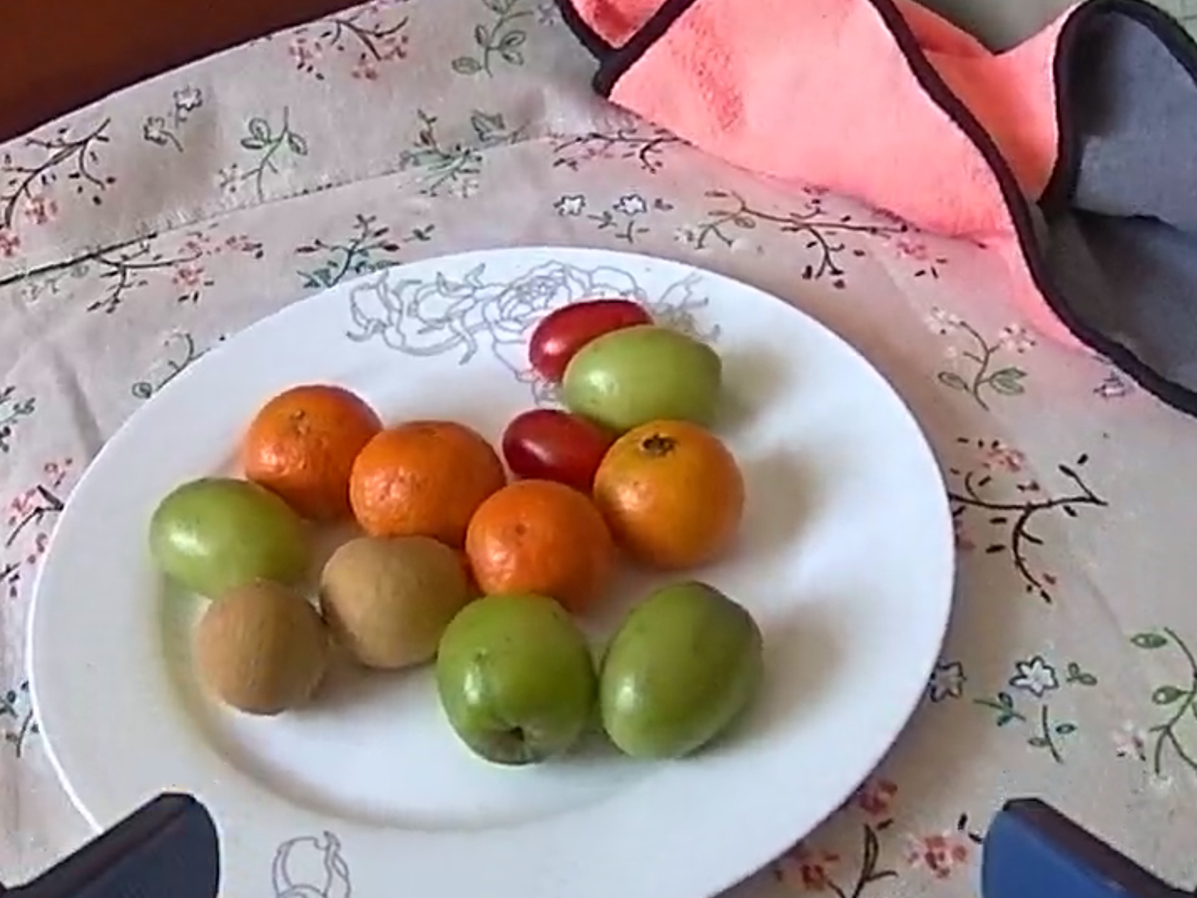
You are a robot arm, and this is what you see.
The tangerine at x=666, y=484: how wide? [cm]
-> 3.0 centimetres
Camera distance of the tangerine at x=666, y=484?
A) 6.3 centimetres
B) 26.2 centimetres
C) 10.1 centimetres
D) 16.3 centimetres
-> B) 26.2 centimetres
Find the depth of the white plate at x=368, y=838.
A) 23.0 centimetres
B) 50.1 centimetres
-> A) 23.0 centimetres
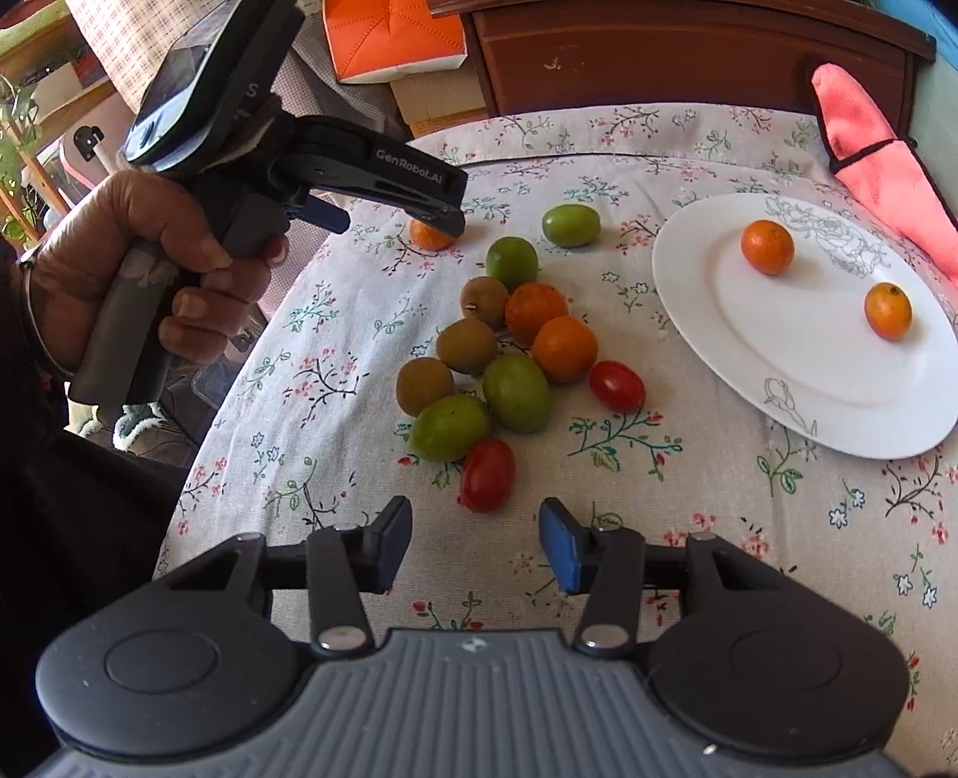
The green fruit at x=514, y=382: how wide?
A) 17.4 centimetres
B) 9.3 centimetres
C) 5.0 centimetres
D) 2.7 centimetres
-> D) 2.7 centimetres
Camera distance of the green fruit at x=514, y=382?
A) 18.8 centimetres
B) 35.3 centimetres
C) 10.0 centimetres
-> A) 18.8 centimetres
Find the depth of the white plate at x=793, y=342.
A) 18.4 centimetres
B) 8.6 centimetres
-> A) 18.4 centimetres
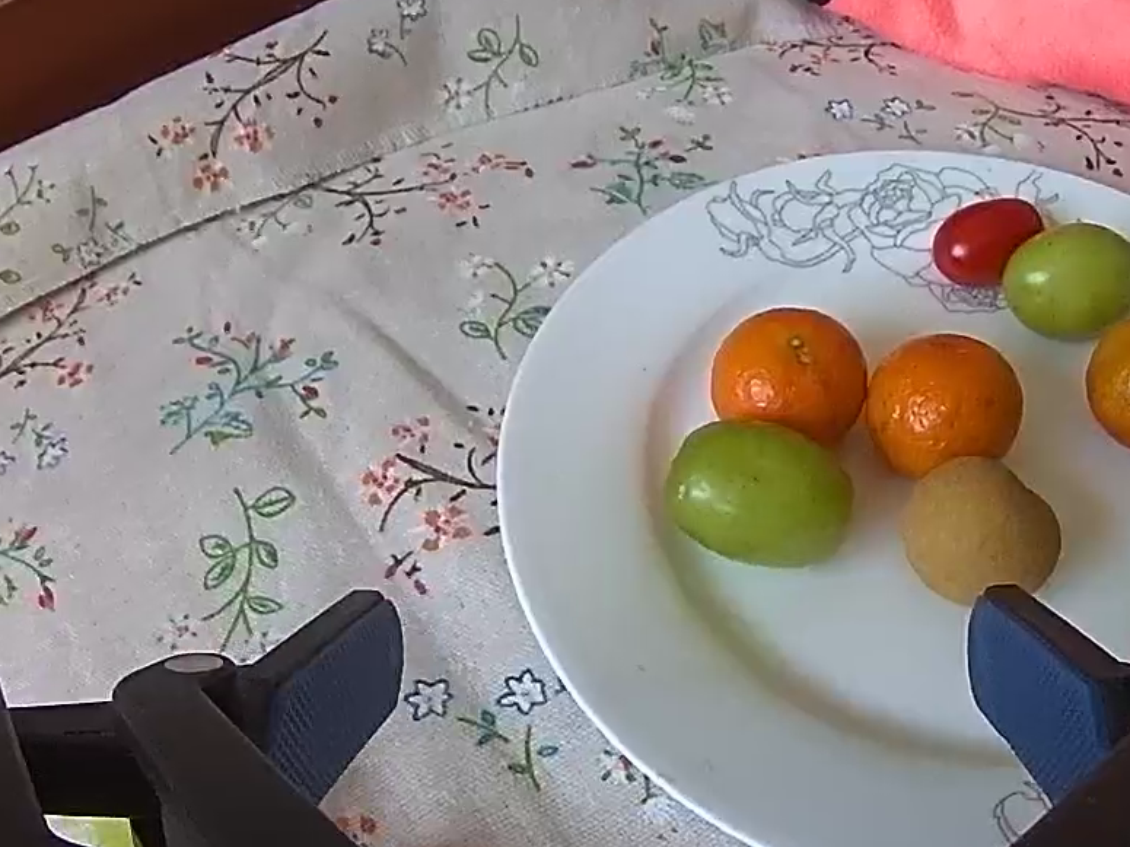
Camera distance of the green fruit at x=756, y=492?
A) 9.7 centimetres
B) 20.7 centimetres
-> B) 20.7 centimetres
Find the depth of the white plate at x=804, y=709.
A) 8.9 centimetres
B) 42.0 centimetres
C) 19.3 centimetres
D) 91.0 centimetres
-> C) 19.3 centimetres
